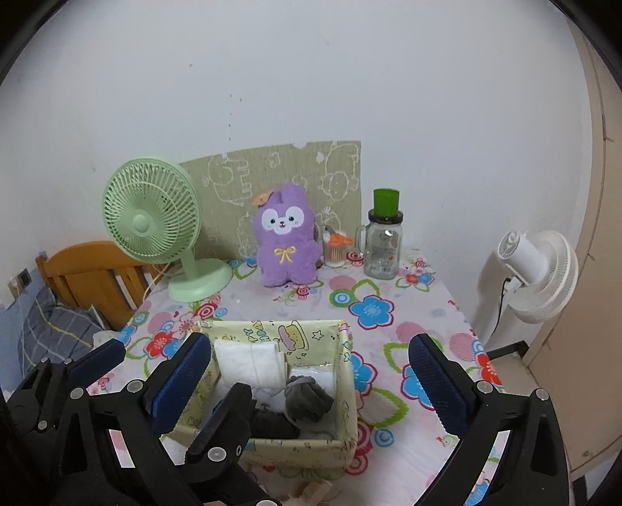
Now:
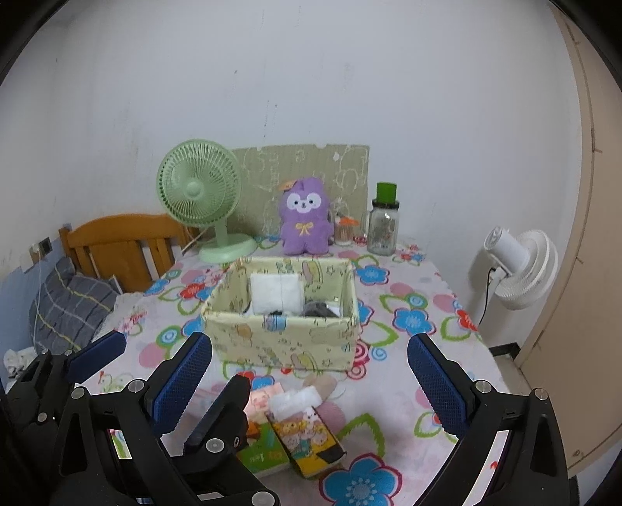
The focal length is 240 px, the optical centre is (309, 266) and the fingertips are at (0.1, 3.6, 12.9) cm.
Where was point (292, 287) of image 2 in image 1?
[268, 361]
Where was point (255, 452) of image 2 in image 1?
out of view
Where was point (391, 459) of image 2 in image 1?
out of view
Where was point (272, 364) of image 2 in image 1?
[252, 462]
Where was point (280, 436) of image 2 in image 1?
out of view
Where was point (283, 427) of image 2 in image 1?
out of view
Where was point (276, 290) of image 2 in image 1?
[248, 366]
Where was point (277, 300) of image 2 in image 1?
[251, 376]
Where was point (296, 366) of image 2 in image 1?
[281, 465]
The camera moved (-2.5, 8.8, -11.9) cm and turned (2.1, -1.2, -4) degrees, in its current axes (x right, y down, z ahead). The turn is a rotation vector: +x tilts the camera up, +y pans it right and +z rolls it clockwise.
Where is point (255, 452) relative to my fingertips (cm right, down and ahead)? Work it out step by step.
In image 1: out of view, so can't triangulate
Estimated depth: about 18.5 cm
Right of the camera: about -5.5 cm
Down from the camera: about 18.9 cm
From the fingertips = (right, down, depth) - fingertips = (-5.5, 18.9, 18.5) - (0.1, 3.6, 12.9) = (-5.6, 15.3, 5.6) cm
Would closing now pinch that exact spot? no
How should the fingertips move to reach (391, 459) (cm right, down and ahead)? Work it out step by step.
In image 1: out of view, so can't triangulate
Estimated depth: about 18.8 cm
Right of the camera: about 9.1 cm
Down from the camera: about 21.2 cm
From the fingertips = (right, down, depth) - fingertips = (9.1, 21.2, 18.8) - (0.1, 3.6, 12.9) = (9.0, 17.6, 5.9) cm
Would closing now pinch that exact spot? no
